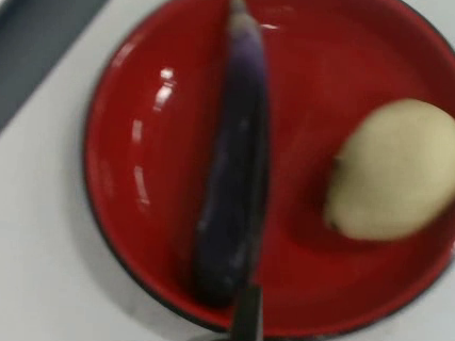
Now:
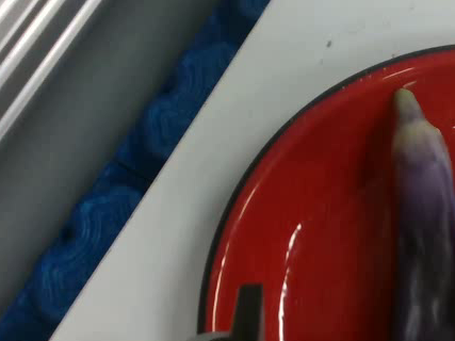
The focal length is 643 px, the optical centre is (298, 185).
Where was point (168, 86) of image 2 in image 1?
hidden
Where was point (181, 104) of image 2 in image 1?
hidden
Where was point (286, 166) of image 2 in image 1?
[148, 40]
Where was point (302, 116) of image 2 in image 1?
[162, 7]
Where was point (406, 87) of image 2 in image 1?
out of view
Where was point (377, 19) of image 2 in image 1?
out of view
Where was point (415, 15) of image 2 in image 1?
out of view
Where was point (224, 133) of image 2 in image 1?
[110, 22]
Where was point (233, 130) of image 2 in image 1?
[117, 21]
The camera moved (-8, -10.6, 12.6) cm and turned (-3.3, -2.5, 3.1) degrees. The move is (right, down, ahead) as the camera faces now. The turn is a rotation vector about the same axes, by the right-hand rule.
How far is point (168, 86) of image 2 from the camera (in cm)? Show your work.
In image 1: hidden, so can't triangulate
Estimated depth ≈ 59.5 cm
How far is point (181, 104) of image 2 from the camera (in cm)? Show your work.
In image 1: hidden, so can't triangulate
Estimated depth ≈ 58.8 cm
